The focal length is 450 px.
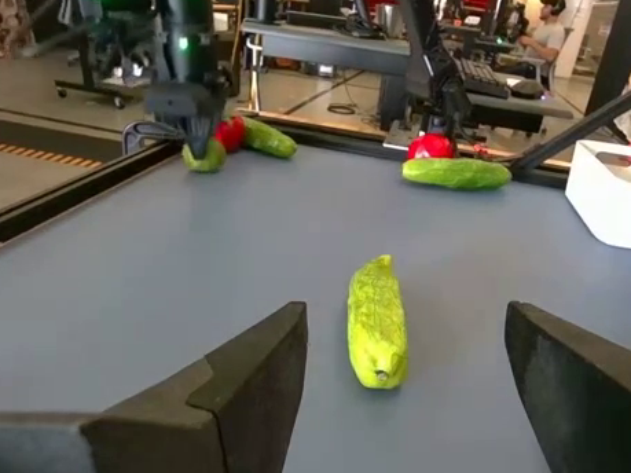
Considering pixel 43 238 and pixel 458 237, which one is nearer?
pixel 43 238

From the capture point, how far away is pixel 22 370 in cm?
29.4

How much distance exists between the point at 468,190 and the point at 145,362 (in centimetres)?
49.7

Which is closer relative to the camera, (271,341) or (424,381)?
(271,341)

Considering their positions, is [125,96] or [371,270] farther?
[125,96]

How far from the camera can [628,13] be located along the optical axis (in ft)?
12.75

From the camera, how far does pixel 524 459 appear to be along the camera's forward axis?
0.24 m

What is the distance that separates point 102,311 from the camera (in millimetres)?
347

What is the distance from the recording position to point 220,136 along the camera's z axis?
65.5 centimetres

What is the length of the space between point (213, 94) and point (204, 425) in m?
0.53

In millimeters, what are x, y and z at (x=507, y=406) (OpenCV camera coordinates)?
(126, 111, 276)

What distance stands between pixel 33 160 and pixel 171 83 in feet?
10.15

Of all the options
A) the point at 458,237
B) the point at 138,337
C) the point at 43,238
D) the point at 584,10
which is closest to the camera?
the point at 138,337

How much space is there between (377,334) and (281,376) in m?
0.20

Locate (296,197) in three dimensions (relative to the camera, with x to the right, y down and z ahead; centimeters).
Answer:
(-2.2, -4.9, 56.5)

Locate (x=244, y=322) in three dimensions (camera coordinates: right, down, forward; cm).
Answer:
(-5.2, 6.5, 34.1)

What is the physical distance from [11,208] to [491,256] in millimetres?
474

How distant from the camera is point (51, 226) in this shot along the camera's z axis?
0.46m

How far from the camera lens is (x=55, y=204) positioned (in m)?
0.48

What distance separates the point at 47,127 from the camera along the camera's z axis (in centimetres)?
370.1

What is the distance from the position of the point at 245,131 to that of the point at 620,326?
558 mm

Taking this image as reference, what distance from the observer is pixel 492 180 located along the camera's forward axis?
63.3cm

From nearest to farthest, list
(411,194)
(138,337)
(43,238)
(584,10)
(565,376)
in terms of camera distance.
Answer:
(565,376)
(138,337)
(43,238)
(411,194)
(584,10)
